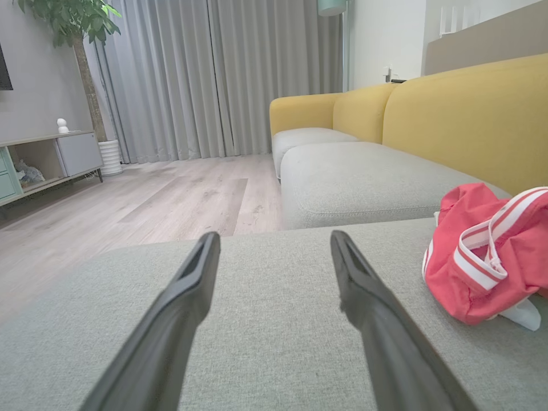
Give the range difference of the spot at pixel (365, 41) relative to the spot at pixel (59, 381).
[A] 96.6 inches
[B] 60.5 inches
[A] 96.6 inches
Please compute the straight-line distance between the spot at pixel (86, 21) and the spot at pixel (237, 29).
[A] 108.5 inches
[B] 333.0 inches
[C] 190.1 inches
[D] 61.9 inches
[D] 61.9 inches
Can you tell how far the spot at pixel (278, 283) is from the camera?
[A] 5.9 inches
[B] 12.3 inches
[B] 12.3 inches
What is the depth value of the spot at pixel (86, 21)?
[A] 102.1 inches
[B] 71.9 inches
[A] 102.1 inches
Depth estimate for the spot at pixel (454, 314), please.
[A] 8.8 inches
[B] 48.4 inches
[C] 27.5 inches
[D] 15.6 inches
[A] 8.8 inches
